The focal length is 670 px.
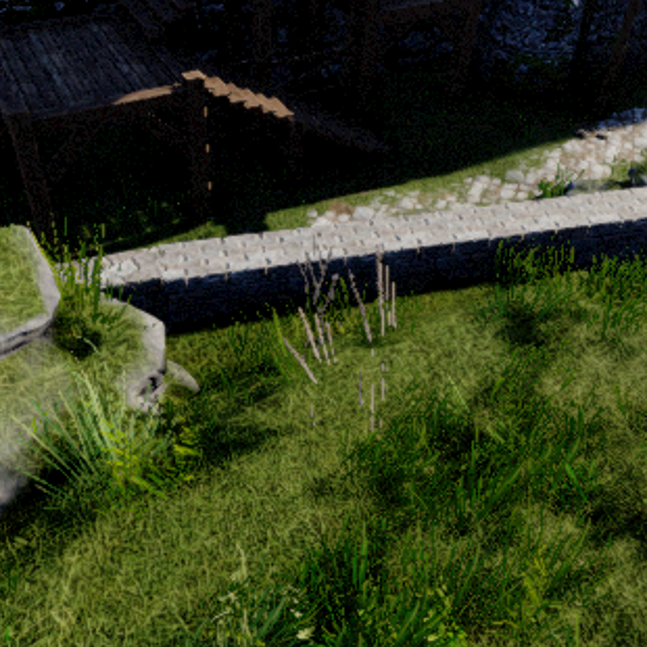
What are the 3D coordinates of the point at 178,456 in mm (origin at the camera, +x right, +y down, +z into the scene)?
(-992, 868, 4627)

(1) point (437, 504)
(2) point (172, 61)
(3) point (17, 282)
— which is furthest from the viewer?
(2) point (172, 61)

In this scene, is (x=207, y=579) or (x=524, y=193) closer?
(x=207, y=579)

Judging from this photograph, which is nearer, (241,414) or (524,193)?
(241,414)

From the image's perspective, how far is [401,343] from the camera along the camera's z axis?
5.58 meters

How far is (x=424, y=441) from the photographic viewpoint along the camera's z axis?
4.56m

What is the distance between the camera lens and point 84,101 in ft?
35.4

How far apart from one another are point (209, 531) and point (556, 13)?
17.1m

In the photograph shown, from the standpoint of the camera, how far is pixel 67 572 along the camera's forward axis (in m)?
4.01

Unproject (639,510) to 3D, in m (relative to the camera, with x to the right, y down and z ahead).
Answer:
(2.06, 1.19, 4.63)

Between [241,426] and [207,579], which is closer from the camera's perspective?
[207,579]

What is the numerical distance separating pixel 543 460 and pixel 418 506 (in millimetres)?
971

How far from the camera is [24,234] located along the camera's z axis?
16.2 feet

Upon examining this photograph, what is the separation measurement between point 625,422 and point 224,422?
2.99 metres

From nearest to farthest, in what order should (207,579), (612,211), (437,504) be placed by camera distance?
(207,579) < (437,504) < (612,211)

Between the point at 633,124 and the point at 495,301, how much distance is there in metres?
14.2

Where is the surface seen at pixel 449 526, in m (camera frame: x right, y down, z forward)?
(0.79, 1.26, 4.45)

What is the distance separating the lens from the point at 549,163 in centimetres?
1556

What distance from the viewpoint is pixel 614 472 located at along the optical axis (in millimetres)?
4853

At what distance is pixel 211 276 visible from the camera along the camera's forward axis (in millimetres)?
6009

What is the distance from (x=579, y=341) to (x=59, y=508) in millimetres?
4138

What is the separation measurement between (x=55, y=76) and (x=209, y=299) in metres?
7.62

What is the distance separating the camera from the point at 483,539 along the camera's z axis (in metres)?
4.40
